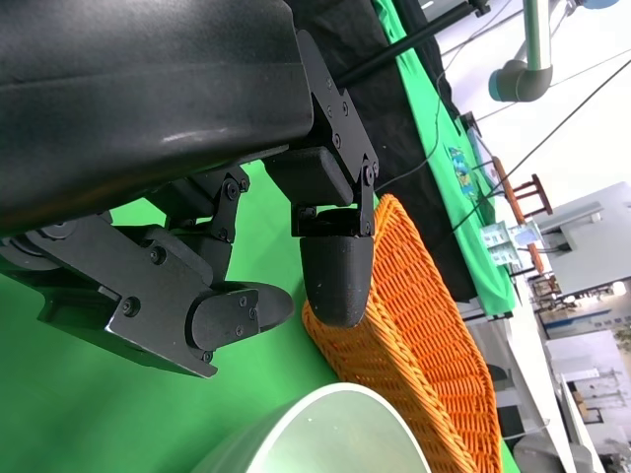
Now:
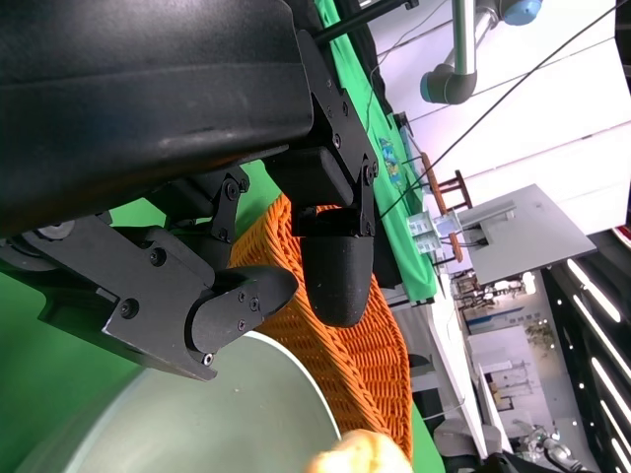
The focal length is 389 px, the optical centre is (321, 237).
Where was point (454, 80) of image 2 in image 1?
[526, 76]
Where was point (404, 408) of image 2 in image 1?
[493, 445]
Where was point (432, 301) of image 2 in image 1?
[510, 315]
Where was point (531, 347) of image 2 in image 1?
[622, 354]
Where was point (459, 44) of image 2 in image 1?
[532, 37]
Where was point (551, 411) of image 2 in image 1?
out of view
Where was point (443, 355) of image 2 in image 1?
[523, 370]
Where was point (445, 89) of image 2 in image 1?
[516, 86]
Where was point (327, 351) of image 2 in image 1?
[418, 397]
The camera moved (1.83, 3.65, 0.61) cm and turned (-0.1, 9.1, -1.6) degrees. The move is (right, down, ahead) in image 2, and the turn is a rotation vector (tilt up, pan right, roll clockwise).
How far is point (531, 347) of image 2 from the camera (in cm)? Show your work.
Same point in image 1: (622, 354)
Lens distortion: small
Without the rotation = (622, 354) rotated by (0.1, -9.1, 1.6) degrees = (530, 349)
Parallax in y = 349 - 347 = 2 px, too small to triangulate
Estimated depth ≈ 528.9 cm
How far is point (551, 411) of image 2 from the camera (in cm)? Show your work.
Same point in image 1: out of view, so can't triangulate
Estimated depth ≈ 524.9 cm
